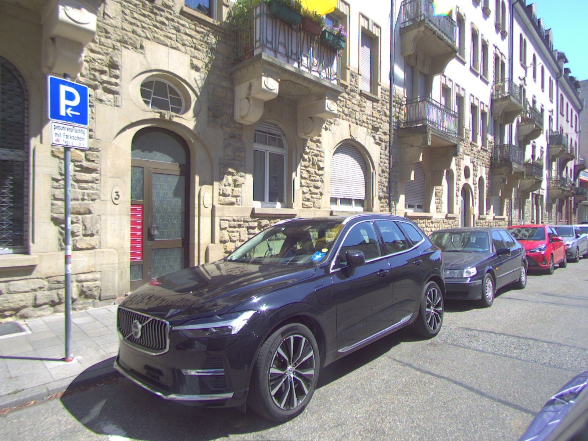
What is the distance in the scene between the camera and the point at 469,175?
1869 centimetres

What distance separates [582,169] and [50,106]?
57447 millimetres

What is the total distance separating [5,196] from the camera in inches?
200

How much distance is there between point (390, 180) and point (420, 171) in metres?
2.90

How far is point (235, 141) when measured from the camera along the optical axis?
7.78m

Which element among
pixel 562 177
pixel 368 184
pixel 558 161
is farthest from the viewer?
pixel 558 161

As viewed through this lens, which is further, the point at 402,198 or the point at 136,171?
the point at 402,198

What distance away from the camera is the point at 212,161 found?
743 centimetres

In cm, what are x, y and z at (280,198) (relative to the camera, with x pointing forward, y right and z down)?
(951, -35, -55)

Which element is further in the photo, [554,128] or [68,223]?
[554,128]

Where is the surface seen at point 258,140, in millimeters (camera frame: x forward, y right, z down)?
(9207, -899, -1964)

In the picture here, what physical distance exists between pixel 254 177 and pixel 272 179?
59 cm

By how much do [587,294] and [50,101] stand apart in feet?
32.1

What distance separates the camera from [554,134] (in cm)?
3313

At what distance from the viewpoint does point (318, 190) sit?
987 cm

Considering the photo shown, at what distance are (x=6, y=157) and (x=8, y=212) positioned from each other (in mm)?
777

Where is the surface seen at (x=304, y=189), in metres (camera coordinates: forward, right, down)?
(9.45, 0.26, -0.76)

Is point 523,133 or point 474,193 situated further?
point 523,133

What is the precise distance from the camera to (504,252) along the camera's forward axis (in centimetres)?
755

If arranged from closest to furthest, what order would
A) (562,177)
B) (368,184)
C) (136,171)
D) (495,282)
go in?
1. (136,171)
2. (495,282)
3. (368,184)
4. (562,177)

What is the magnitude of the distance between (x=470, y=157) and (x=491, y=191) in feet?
11.8

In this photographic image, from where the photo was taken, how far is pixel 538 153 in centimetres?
2977

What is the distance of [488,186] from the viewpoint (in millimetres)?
20611
